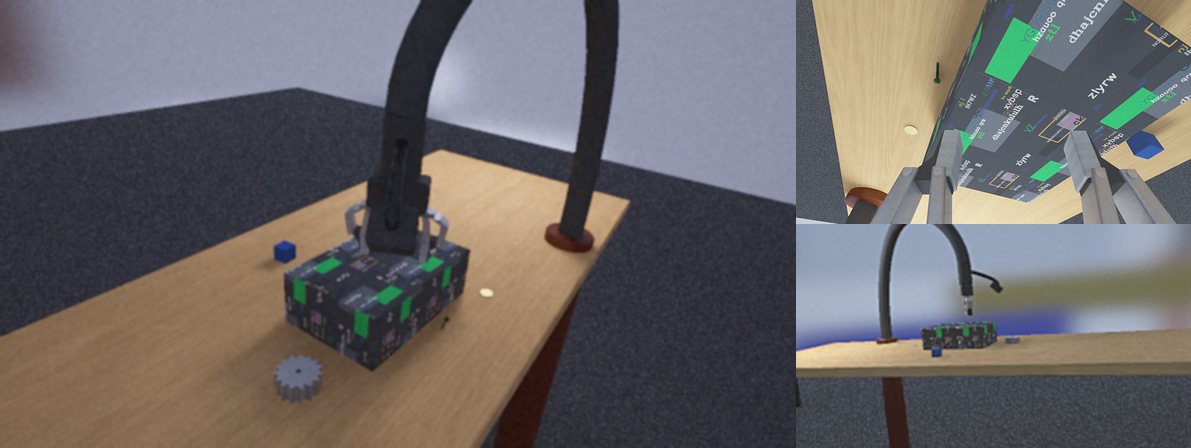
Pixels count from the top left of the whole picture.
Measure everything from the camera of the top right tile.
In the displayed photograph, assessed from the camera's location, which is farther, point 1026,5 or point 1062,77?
point 1062,77

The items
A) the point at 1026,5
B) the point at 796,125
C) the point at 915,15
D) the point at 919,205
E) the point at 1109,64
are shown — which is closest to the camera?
the point at 1026,5

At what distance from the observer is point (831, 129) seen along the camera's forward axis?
5.671 ft

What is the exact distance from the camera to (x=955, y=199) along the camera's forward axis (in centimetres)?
43.5

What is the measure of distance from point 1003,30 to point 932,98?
15.6cm

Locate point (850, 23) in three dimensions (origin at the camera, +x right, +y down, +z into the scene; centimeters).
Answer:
(-13.0, -8.1, 18.2)

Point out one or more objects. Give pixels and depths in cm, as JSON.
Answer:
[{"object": "box", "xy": [1056, 89], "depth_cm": 13.4}, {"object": "coin", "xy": [910, 129], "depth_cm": 27.8}, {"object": "cube", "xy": [1144, 145], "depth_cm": 25.6}, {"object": "bolt", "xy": [937, 79], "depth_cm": 21.5}]

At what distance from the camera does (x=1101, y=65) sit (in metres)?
0.121

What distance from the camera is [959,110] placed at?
15.0 cm

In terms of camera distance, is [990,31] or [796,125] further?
[796,125]

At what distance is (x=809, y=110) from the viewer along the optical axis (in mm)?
1579

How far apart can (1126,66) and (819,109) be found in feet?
6.709

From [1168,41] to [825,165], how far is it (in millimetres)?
2853

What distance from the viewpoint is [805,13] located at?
107.0 centimetres

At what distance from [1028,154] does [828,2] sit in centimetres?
22.0

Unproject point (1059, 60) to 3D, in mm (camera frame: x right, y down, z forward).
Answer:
(40, -31, 119)

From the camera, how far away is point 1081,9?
10.0cm

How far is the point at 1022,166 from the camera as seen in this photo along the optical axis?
7.88 inches
